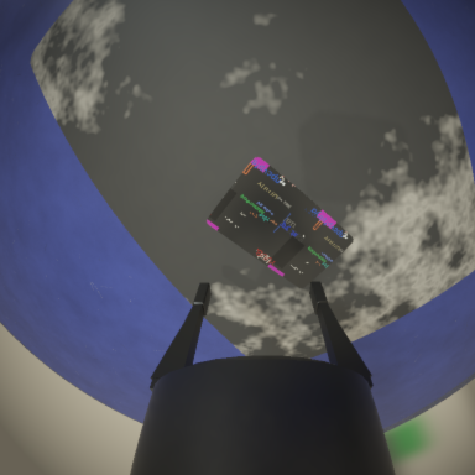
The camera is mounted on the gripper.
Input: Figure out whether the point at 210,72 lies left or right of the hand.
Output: Confirmed: left.
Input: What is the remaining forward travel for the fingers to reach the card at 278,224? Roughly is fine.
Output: Looks like 3 cm.
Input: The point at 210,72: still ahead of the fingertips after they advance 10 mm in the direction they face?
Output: Yes.
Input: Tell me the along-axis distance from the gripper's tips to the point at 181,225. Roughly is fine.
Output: Approx. 3 cm.
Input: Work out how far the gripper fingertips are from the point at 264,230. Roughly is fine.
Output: The point at 264,230 is 4 cm away.
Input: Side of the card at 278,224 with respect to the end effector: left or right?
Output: Looks like right.
